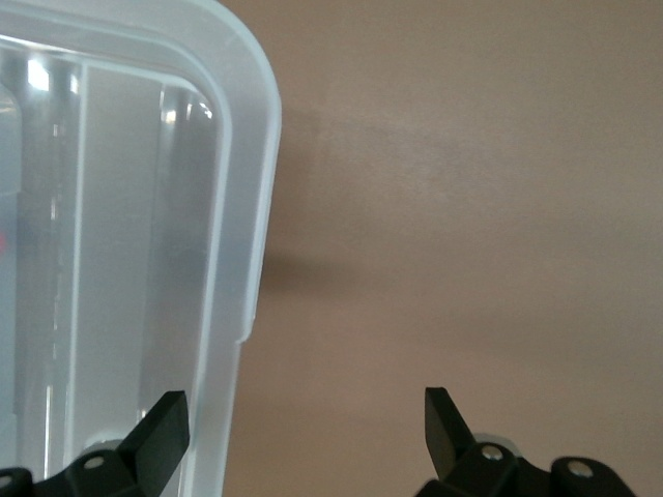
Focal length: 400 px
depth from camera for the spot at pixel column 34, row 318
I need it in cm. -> 31.0 cm.
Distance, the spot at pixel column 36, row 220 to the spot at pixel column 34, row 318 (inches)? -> 3.1 in.
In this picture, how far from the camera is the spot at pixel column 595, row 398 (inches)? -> 14.2 in.
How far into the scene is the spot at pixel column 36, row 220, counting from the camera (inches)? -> 11.5 in.
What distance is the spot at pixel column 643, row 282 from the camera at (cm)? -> 33.6 cm.
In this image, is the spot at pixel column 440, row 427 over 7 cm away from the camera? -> Yes.
